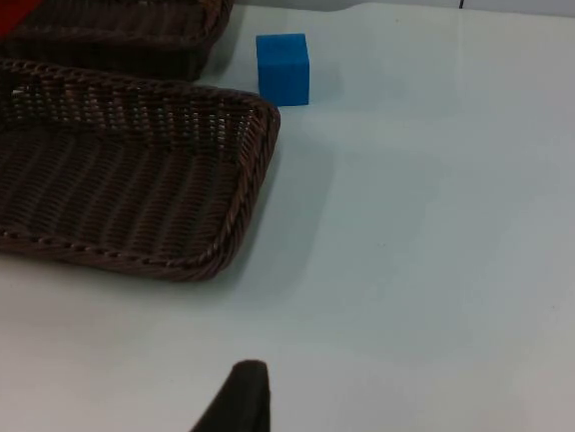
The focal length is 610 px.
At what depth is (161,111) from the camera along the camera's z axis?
20.98 inches

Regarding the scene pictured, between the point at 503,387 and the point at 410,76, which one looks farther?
the point at 410,76

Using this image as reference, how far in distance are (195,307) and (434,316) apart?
0.177 metres

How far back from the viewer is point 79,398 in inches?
15.96

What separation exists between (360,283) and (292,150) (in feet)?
0.526

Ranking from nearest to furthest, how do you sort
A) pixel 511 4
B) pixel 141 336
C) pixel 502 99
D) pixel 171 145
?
pixel 141 336 < pixel 171 145 < pixel 502 99 < pixel 511 4

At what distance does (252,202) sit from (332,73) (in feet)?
0.817

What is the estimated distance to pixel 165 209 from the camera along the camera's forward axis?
0.498 metres

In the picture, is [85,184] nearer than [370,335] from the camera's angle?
No

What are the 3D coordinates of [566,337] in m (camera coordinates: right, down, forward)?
(0.198, 0.086, 0.431)

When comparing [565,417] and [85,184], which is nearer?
[565,417]

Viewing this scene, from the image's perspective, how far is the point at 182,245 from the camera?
47.2 centimetres

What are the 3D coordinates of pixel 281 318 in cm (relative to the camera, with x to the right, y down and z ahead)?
(-0.5, 7.5, 44.4)

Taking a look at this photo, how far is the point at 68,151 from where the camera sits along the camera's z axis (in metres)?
0.545

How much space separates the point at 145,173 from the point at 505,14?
0.464m

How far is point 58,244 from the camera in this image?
422 mm

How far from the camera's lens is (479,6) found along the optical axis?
716 mm

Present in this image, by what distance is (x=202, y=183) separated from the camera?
0.518 meters

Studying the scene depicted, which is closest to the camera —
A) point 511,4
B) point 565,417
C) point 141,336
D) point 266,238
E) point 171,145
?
point 565,417

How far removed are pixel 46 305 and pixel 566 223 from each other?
0.415 m

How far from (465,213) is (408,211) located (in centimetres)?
4.7

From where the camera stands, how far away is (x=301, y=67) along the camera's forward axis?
0.577 m

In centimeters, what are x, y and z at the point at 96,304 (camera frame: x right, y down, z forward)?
(-14.2, 6.6, 45.5)
